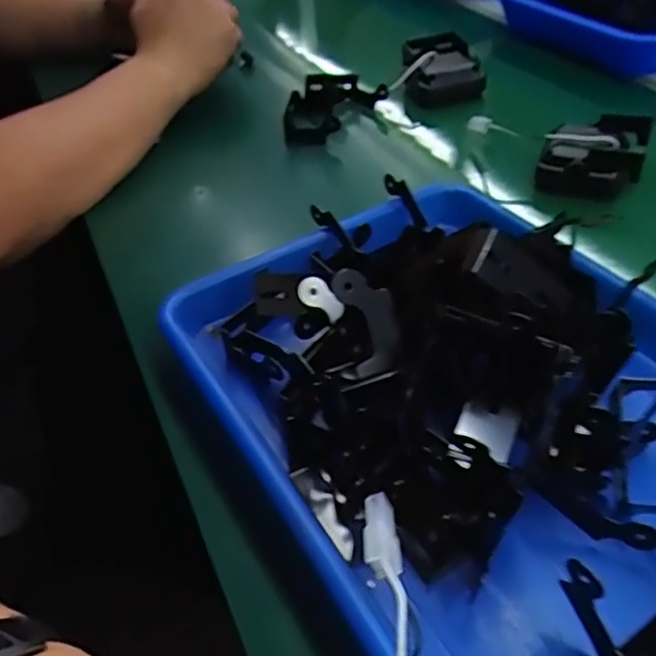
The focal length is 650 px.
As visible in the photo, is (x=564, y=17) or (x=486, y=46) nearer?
(x=564, y=17)

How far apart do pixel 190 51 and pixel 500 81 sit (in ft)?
1.371

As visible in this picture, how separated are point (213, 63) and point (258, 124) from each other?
0.104 metres

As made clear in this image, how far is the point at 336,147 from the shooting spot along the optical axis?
60.1 cm

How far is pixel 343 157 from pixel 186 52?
17.8cm

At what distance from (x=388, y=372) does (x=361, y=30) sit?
93.9 cm

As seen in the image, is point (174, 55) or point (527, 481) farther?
point (174, 55)

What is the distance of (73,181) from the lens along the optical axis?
558 millimetres

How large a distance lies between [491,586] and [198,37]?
0.537 meters

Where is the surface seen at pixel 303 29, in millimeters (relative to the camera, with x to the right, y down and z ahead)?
(-86, -1043, 2279)

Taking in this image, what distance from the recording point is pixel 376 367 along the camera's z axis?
30.8 cm

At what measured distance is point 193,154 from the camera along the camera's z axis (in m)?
0.607

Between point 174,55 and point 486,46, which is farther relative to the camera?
point 486,46

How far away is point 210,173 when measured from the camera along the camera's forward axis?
23.45 inches

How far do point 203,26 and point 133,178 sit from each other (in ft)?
0.526

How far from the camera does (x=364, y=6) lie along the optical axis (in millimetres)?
1100

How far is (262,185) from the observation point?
599 mm

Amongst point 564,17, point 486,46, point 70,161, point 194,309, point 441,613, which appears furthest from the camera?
point 486,46

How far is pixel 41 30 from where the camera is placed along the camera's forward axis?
86.2cm

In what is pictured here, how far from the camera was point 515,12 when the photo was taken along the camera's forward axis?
0.764 m

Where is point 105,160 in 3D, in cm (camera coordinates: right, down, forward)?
(-19.2, -14.5, 56.4)

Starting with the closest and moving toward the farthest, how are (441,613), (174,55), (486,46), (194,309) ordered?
(441,613) → (194,309) → (174,55) → (486,46)

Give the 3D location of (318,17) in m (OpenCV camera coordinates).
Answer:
(-0.029, -0.958, 2.012)
